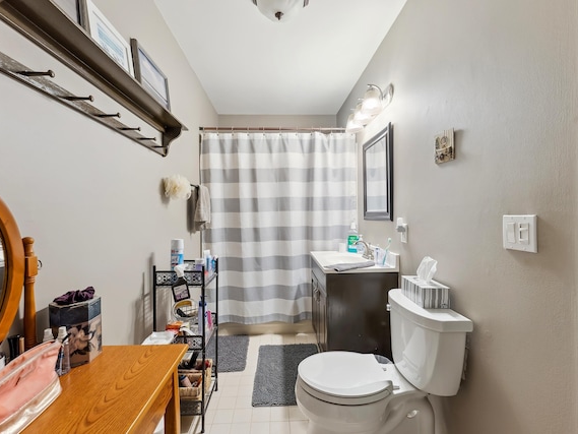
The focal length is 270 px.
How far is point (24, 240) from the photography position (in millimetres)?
718

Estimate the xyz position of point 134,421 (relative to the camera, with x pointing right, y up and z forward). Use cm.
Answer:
(-34, -45, 60)

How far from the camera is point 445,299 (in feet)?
3.90

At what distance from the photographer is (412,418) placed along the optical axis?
1232mm

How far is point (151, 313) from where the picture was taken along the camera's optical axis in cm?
150

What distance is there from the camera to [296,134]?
104 inches

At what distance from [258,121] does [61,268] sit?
2.79 m

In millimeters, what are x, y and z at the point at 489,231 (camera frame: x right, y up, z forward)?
(719, -51, 999)

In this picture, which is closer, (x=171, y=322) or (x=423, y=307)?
(x=423, y=307)

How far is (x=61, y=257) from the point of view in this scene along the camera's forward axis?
88cm

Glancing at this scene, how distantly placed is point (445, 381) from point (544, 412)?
1.08 ft

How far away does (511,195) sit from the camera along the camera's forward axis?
35.6 inches

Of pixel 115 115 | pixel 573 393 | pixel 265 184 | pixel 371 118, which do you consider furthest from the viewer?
pixel 265 184

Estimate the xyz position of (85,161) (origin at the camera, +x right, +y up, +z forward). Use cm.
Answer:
(-75, 21, 100)

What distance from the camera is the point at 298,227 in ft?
8.71

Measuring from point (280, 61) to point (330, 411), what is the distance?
232 centimetres

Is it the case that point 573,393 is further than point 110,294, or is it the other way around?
point 110,294

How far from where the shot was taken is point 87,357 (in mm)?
826

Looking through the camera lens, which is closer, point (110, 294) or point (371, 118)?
point (110, 294)

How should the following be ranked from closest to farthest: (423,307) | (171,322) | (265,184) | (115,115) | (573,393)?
1. (573,393)
2. (115,115)
3. (423,307)
4. (171,322)
5. (265,184)

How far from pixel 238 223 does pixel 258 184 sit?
417mm

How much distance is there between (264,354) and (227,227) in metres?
1.18

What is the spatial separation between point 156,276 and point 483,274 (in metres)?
1.53
